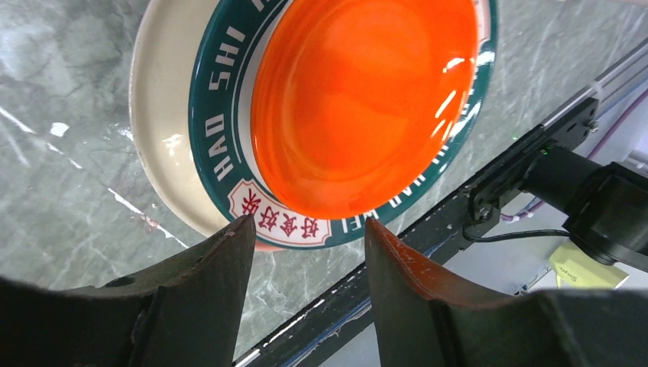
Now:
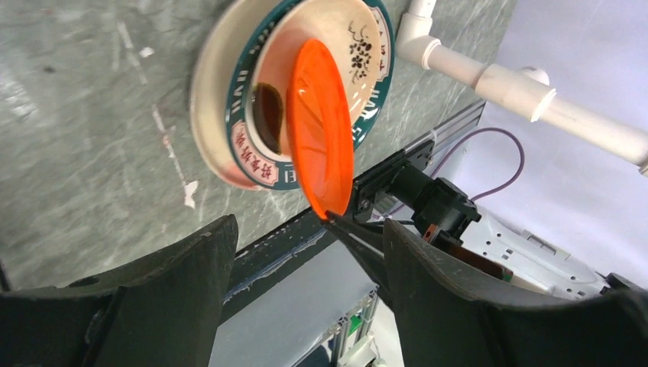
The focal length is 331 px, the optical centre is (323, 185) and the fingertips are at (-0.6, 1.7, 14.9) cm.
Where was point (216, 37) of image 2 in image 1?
[142, 78]
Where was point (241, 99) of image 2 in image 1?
[229, 155]
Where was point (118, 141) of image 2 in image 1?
[85, 242]
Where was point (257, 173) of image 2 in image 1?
[294, 236]
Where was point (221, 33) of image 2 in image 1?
[146, 67]
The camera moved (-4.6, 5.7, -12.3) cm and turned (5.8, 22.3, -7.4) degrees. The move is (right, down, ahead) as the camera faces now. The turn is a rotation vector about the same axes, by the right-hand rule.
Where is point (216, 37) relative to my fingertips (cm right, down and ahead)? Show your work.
Match in image 1: (142, 78)
Lens distortion: small
With the camera's turn undone = (142, 78) rotated by (-5.8, -22.3, 7.4) degrees = (-49, 43)
Disparity in x = -49 - 216 = -265 px
Pixels from centre = -49 - 323 = -372 px
Depth = (focal length × move right - pixels from centre × move ahead) / disparity = (331 × (-4.6) - (-372) × (-12.3)) / (-265) = (-1522.6 - 4575.6) / (-265) = -6098.2 / (-265) = 23.0 cm
Right of the camera = (x - centre x) × depth / focal length = (216 - 323) × 23.0 / 331 = -7.4 cm
Down from the camera = (y - centre y) × depth / focal length = (37 - 185) × 23.0 / 331 = -10.3 cm
From the fingertips = (right, down, depth) - fingertips = (-7.4, -10.3, 23.0) - (-0.6, 1.7, 14.9) = (-6.8, -12.0, 8.1) cm
Between the fingers? no
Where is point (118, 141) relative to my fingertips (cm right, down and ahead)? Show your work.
Match in image 1: (85, 242)
Lens distortion: small
With the camera's turn undone = (85, 242) rotated by (-5.8, -22.3, 7.4) degrees = (-233, 258)
Disparity in x = -233 - 118 = -351 px
Pixels from centre = -233 - 323 = -556 px
Depth = (focal length × move right - pixels from centre × move ahead) / disparity = (331 × (-4.6) - (-556) × (-12.3)) / (-351) = (-1522.6 - 6838.8) / (-351) = -8361.4 / (-351) = 23.8 cm
Right of the camera ≈ -14.9 cm
Down from the camera ≈ -3.2 cm
From the fingertips = (right, down, depth) - fingertips = (-14.9, -3.2, 23.8) - (-0.6, 1.7, 14.9) = (-14.3, -4.9, 8.9) cm
Between the fingers? no
